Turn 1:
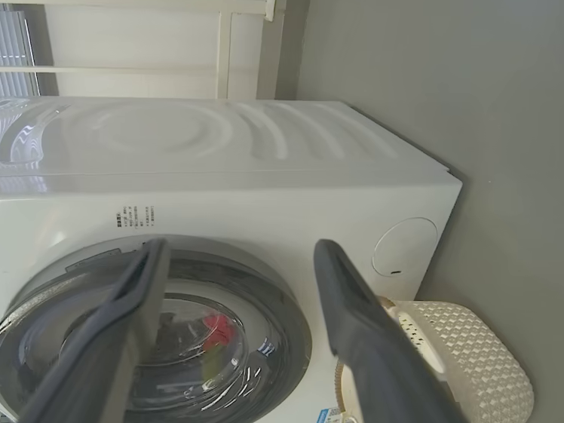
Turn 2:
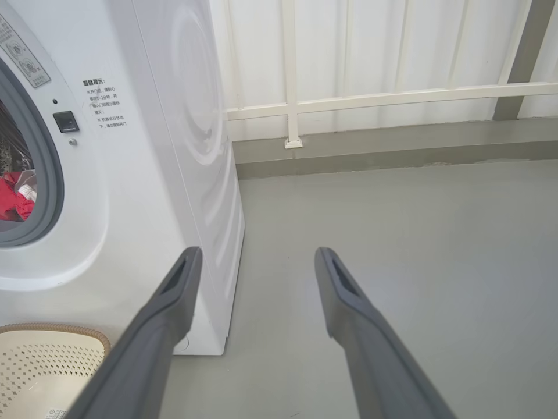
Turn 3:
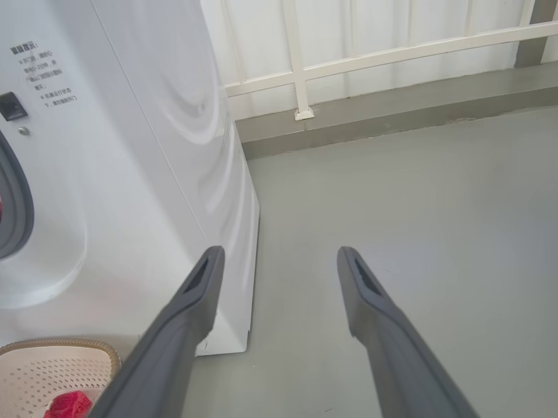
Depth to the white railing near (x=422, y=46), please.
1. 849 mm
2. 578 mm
1.
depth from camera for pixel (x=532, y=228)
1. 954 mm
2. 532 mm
2.
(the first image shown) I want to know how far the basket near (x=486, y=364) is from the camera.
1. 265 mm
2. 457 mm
2.
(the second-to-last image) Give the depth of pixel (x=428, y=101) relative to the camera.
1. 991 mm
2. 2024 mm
1.
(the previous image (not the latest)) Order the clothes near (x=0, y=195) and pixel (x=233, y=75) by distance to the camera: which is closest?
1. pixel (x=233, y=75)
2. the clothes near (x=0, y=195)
2.
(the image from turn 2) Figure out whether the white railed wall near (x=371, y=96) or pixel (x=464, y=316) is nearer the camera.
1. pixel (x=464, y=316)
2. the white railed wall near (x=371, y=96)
1.
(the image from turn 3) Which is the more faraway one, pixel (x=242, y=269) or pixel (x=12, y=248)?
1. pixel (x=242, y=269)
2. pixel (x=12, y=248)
1.
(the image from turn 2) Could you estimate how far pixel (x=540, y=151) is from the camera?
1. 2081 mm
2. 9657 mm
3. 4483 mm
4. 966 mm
4.
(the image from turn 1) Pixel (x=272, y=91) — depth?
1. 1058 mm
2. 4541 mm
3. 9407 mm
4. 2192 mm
1.
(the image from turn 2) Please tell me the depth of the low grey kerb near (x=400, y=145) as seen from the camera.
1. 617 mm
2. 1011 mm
2.
